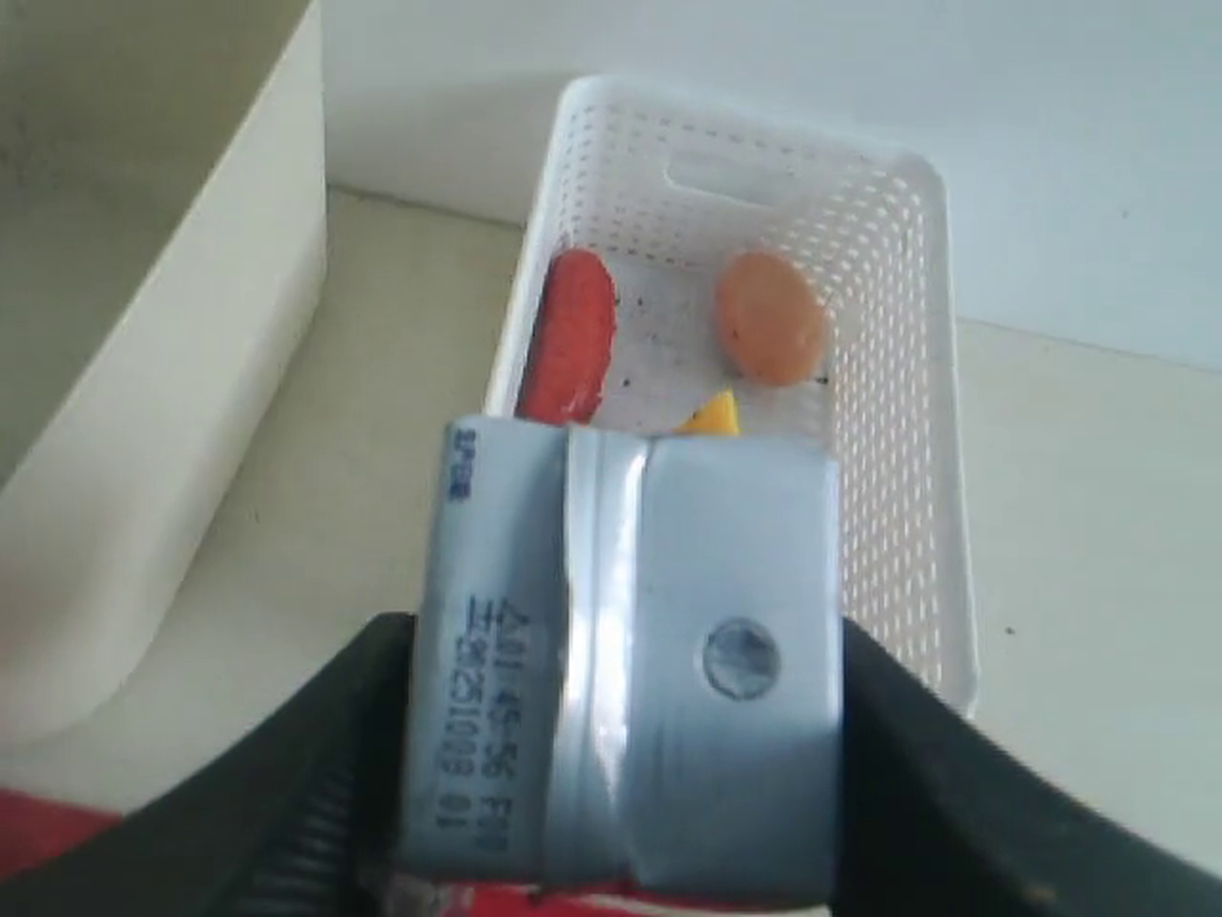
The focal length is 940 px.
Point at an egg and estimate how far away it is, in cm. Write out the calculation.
Location: (774, 329)
Edges: (730, 266), (807, 377)
Size in pixels = sqrt((807 - 730)^2 + (377 - 266)^2) = 135 px
Actual size: about 5.6 cm
Depth = focal length * actual size / size in pixels = 940 * 5.6 / 135 = 39.0 cm
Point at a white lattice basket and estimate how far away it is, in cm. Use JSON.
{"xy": [663, 180], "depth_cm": 37.4}
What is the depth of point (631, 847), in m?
0.084
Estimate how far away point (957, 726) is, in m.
0.089
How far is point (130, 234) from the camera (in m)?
0.382
